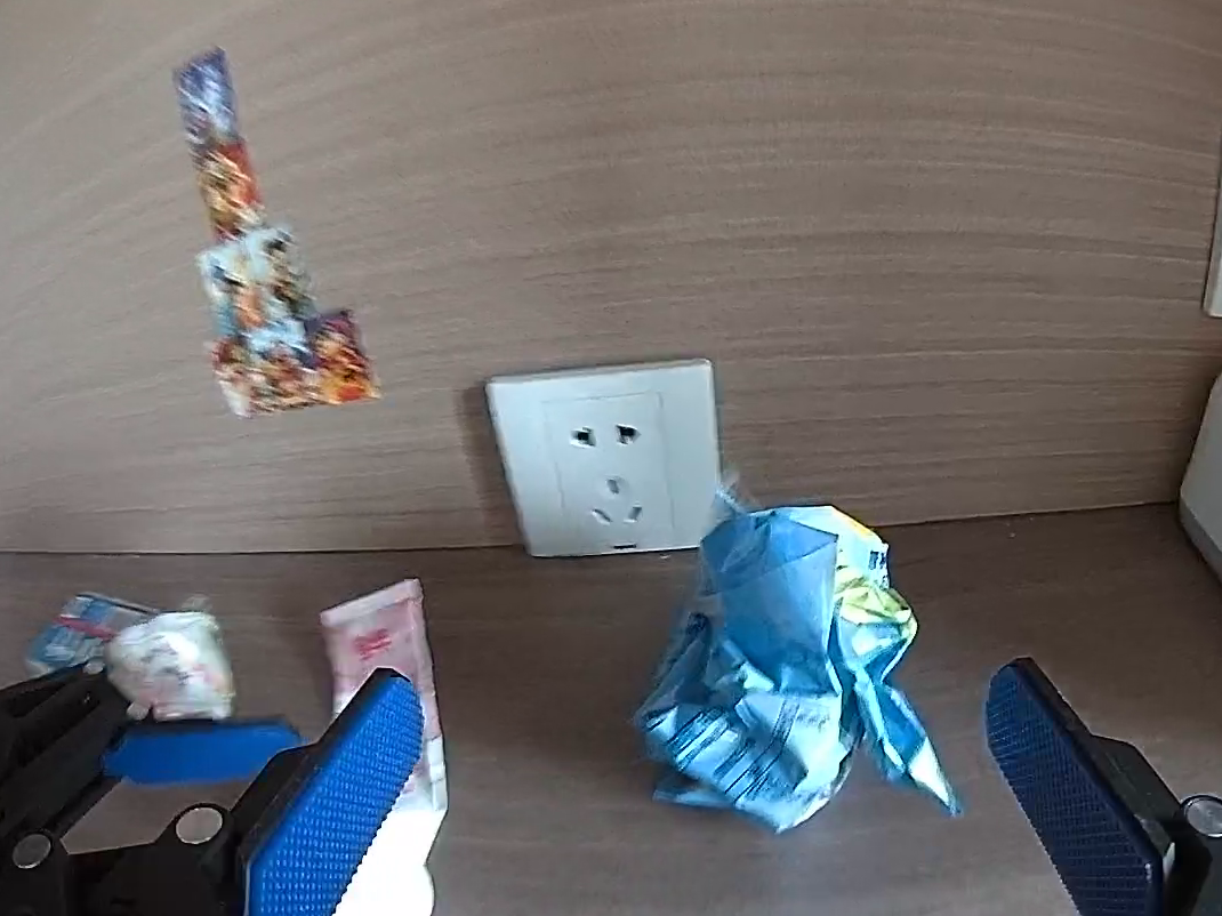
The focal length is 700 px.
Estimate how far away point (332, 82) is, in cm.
19.8
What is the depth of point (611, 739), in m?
0.22
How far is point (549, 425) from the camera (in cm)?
26.6
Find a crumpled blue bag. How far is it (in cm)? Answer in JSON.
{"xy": [776, 692], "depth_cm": 15.6}
